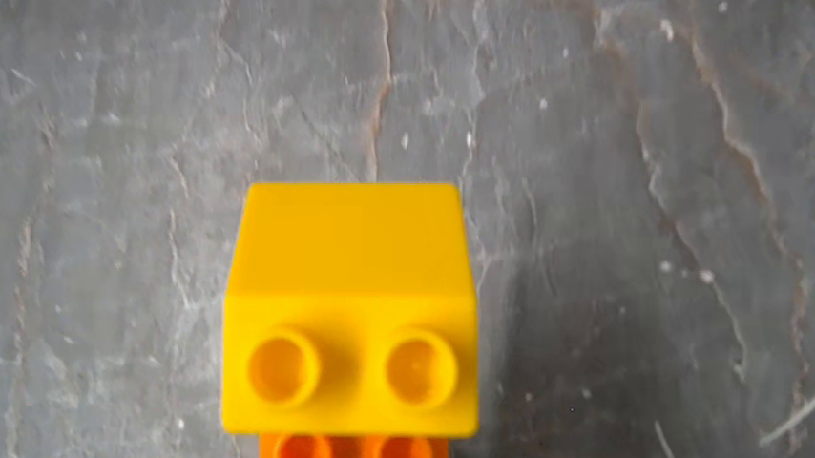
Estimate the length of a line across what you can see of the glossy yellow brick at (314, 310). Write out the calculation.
True size ≈ 3.2 cm
Edge pixels: (224, 310), (475, 310)
Size in pixels = 475 - 224 = 251 px
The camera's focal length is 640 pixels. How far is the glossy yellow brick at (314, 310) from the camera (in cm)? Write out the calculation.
Distance from the camera = focal length · true size / size in pixels = 640 · 3.2 / 251 = 8.2 cm
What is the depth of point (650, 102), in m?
0.172
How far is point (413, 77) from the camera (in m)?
0.189
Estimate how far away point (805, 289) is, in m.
0.158
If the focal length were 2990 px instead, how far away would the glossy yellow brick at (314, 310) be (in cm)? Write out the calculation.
Distance from the camera = focal length · true size / size in pixels = 2990 · 3.2 / 251 = 38.1 cm
